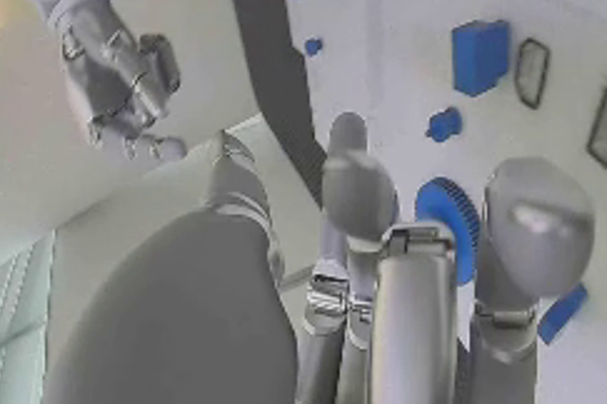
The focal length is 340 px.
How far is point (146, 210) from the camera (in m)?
1.490
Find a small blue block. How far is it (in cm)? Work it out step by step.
Pixel: (478, 48)
Edge pixels: (480, 23), (480, 93)
Apparent size = 93 - 23 = 70 px
Real size ~ 2.2 cm
Depth = focal length * real size / apparent size = 340 * 2.2 / 70 = 10.7 cm
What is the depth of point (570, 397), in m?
0.140
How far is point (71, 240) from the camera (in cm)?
160.8
